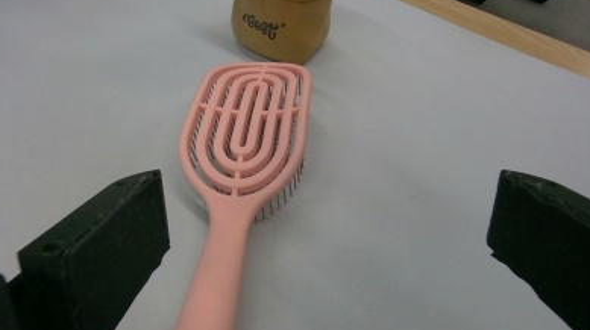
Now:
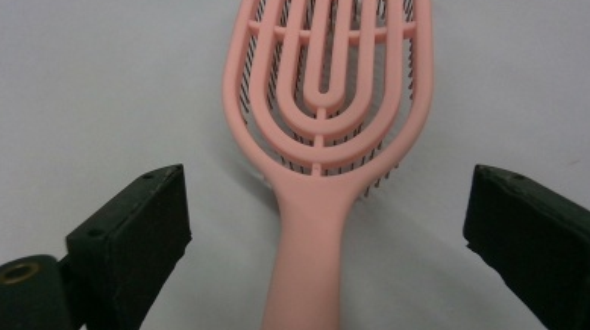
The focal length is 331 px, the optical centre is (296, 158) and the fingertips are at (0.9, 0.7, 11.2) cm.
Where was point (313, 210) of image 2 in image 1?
[230, 216]
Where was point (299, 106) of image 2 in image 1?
[227, 155]
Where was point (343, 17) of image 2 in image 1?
[259, 102]
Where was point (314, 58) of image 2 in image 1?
[238, 126]
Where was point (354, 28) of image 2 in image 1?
[264, 109]
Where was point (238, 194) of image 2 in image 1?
[187, 215]
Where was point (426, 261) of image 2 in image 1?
[313, 258]
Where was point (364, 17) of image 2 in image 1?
[271, 103]
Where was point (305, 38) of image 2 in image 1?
[234, 114]
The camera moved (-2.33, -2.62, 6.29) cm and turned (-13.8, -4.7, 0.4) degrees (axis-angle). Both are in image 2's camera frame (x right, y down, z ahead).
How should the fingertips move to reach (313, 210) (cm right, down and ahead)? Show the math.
In image 1: (230, 216)
Lens distortion: small
With the camera's turn undone = (230, 216) rotated by (13.8, 4.7, -0.4) degrees = (259, 136)
Parallax in y = 136 - 210 = -74 px
Pixels from centre = 136 - 158 = -22 px
Depth = (focal length * move down - pixels from centre * move ahead) / parallax = (331 * (-2.62) - (-22) * 6.29) / (-74) = (-867.22 - (-138.38)) / (-74) = -728.84 / (-74) = 9.8 cm
Right of the camera = (x - centre x) * depth / focal length = (313 - 296) * 9.8 / 331 = 0.5 cm
Down from the camera = (y - centre y) * depth / focal length = (210 - 158) * 9.8 / 331 = 1.5 cm
Offset = (right, down, depth) - fingertips = (0.5, 1.5, 9.8) - (0.9, 0.7, 11.2) = (-0.4, 0.8, -1.4) cm
If I closed now, would that point be between the fingertips? yes
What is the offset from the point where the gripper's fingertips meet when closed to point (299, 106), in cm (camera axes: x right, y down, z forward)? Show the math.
In image 1: (227, 155)
Lens distortion: small
With the camera's turn undone = (227, 155) rotated by (13.8, 4.7, -0.4) degrees = (253, 74)
Parallax in x = 253 - 299 = -46 px
Pixels from centre = 253 - 296 = -43 px
Depth = (focal length * move right - pixels from centre * move ahead) / parallax = (331 * (-2.33) - (-43) * 6.29) / (-46) = (-771.23 - (-270.47)) / (-46) = -500.76 / (-46) = 10.9 cm
Right of the camera = (x - centre x) * depth / focal length = (299 - 296) * 10.9 / 331 = 0.1 cm
Down from the camera = (y - centre y) * depth / focal length = (106 - 158) * 10.9 / 331 = -1.7 cm
Offset = (right, down, depth) - fingertips = (0.1, -1.7, 10.9) - (0.9, 0.7, 11.2) = (-0.8, -2.4, -0.3) cm
If I closed now, would that point be between the fingertips? no
